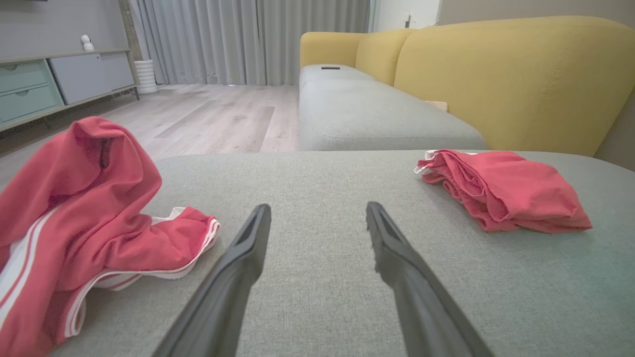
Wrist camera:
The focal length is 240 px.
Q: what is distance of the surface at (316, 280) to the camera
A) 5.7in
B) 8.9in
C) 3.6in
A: B
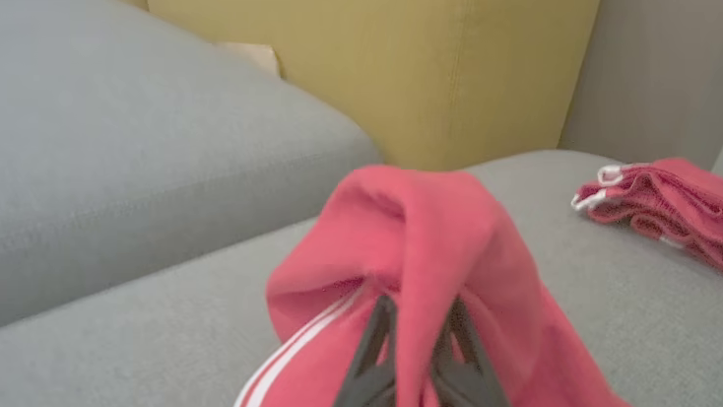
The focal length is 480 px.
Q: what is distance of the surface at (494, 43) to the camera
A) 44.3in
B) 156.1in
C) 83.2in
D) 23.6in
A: D
